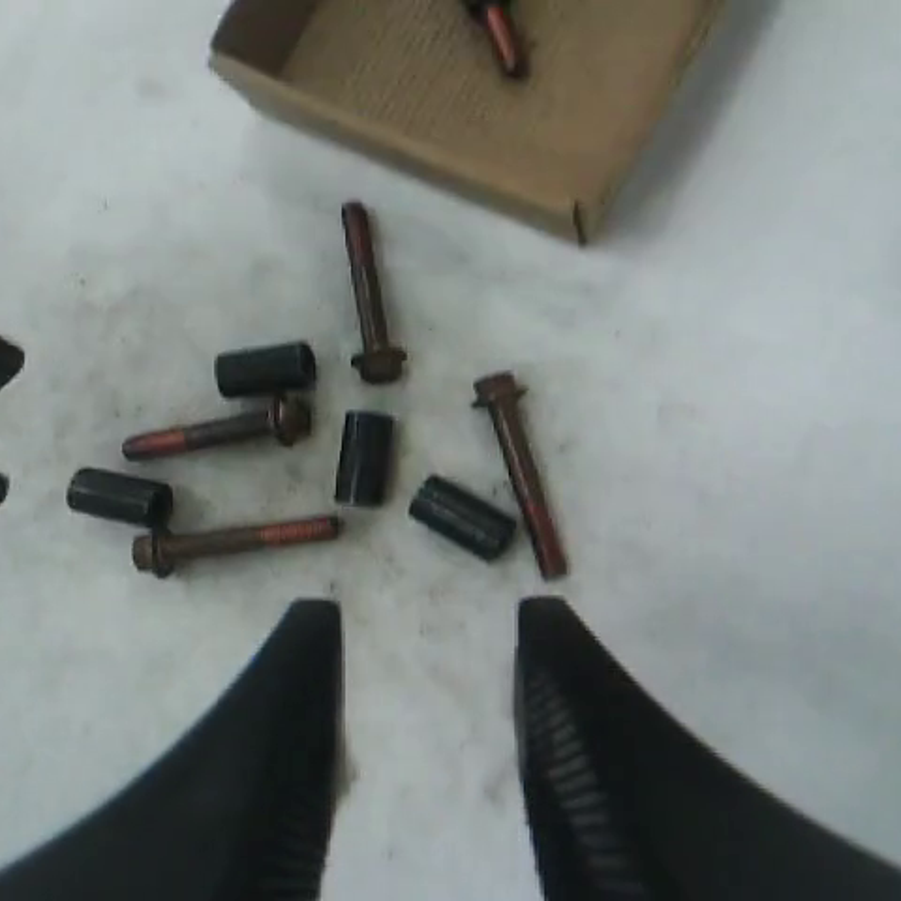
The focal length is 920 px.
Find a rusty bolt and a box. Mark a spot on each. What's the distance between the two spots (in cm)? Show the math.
Rusty bolt: pixel (158, 552), depth ≈ 33.4 cm
Box: pixel (397, 79), depth ≈ 36.3 cm
Difference across the image ≈ 20.1 cm
Depth difference = 36.3 - 33.4 = 2.9 cm
Distance = √(difference across the image² + depth difference²) = √(20.1² + 2.9²) = 20.3 cm
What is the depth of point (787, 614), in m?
0.30
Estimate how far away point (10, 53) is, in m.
0.41
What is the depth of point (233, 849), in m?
0.07
